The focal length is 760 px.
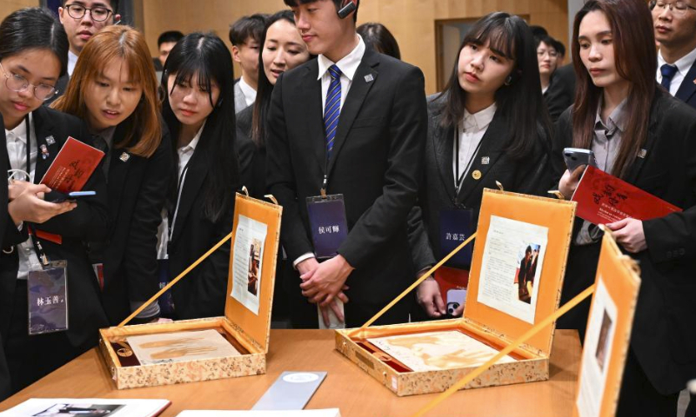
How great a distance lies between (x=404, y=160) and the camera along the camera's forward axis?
7.30ft

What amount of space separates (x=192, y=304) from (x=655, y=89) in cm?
151

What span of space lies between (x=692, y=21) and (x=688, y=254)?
166 cm

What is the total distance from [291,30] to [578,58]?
4.21ft

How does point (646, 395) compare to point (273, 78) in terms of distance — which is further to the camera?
point (273, 78)

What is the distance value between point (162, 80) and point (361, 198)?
90 centimetres

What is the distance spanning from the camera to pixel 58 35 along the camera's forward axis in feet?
6.61

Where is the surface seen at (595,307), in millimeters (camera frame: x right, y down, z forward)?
(343, 137, 1051)

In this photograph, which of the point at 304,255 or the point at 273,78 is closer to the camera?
the point at 304,255

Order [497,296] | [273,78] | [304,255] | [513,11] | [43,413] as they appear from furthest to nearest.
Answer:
[513,11] → [273,78] → [304,255] → [497,296] → [43,413]

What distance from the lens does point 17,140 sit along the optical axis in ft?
6.50

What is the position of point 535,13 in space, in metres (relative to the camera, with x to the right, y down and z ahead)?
(1.83, -1.91, 7.41)

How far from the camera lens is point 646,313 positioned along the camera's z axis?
6.57 feet

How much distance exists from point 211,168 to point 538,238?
1144 mm

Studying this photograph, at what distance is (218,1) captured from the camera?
7746 mm

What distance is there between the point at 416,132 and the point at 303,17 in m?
0.48

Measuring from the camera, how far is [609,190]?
1921 mm

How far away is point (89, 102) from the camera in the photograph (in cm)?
220

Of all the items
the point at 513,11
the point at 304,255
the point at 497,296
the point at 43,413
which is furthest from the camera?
the point at 513,11

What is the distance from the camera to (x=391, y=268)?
7.50ft

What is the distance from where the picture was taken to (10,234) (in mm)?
1808

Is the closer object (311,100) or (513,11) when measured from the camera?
(311,100)

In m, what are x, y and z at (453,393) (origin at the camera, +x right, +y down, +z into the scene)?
(0.21, 0.37, 1.50)
